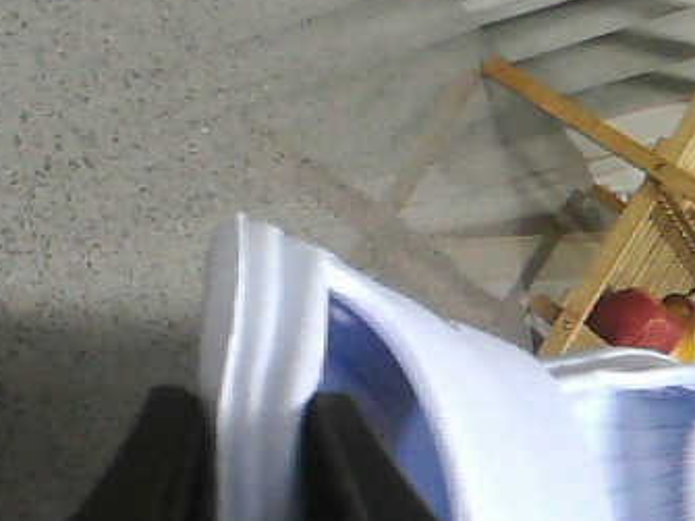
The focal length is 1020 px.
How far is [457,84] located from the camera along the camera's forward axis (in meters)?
0.88

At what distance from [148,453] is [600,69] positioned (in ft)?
3.72

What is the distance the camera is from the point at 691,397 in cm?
28.0

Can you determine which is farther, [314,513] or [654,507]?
[654,507]

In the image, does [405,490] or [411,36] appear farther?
[411,36]

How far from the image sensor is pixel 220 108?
0.47 m

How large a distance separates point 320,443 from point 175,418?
0.01m

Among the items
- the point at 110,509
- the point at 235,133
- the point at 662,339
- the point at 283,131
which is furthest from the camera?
the point at 662,339

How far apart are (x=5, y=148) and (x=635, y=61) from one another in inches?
37.39

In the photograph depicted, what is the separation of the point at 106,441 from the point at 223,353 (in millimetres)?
249

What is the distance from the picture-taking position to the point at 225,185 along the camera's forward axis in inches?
18.04

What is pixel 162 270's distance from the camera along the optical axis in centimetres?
39.5

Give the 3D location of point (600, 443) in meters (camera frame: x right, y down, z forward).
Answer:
(0.063, 0.045, 0.270)

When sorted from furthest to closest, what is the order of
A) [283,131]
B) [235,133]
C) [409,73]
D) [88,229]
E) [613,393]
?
[409,73], [283,131], [235,133], [88,229], [613,393]

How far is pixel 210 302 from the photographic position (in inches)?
4.65

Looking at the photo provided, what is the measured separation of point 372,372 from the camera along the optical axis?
155 millimetres

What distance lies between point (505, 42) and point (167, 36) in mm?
710

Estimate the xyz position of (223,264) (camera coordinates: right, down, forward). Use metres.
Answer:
(-0.015, 0.001, 0.123)

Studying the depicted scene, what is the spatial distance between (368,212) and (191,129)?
20.1 cm

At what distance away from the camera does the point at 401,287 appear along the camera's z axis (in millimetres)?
648

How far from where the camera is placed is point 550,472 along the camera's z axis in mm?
175

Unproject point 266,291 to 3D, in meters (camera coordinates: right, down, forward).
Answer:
(-0.009, 0.004, 0.118)
